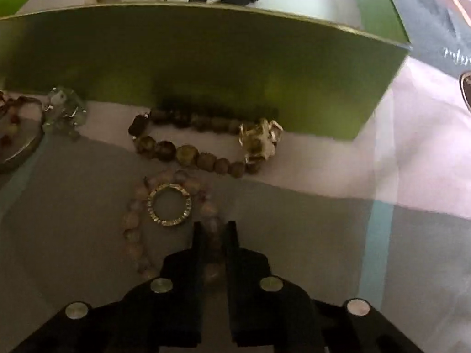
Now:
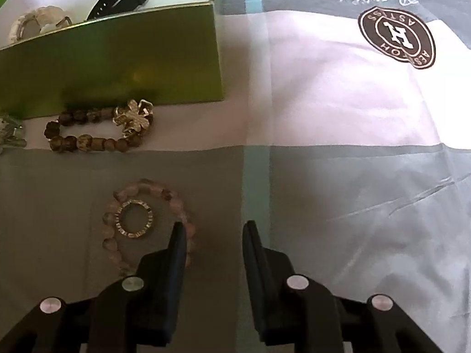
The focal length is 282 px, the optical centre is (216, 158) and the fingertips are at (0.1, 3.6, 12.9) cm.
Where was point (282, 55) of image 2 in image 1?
[401, 106]
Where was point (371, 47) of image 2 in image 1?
[470, 114]
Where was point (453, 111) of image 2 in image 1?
out of view
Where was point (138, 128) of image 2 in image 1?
[267, 155]
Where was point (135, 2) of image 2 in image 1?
out of view
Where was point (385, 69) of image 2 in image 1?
out of view
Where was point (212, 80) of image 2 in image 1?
[354, 118]
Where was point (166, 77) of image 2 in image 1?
[298, 99]
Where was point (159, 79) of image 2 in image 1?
[288, 100]
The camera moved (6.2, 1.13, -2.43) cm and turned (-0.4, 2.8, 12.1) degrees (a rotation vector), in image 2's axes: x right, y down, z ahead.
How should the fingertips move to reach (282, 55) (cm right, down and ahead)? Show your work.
In image 1: (401, 106)
Lens distortion: too large to triangulate
Depth: about 19.0 cm
Right of the camera: about 4.7 cm
Down from the camera: about -7.4 cm
From the fingertips = (right, down, depth) - fingertips = (4.7, -7.4, 19.0) - (0.1, 3.6, 12.9) = (4.6, -11.0, 6.1) cm
Would the fingertips close on that exact spot? no
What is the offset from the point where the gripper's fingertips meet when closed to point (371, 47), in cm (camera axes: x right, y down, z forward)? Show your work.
In image 1: (470, 114)
Lens distortion: too large to triangulate
Depth: about 19.1 cm
Right of the camera: about 12.6 cm
Down from the camera: about -9.0 cm
From the fingertips = (right, down, depth) - fingertips = (12.6, -9.0, 19.1) - (0.1, 3.6, 12.9) = (12.5, -12.6, 6.2) cm
Would the fingertips close on that exact spot? no
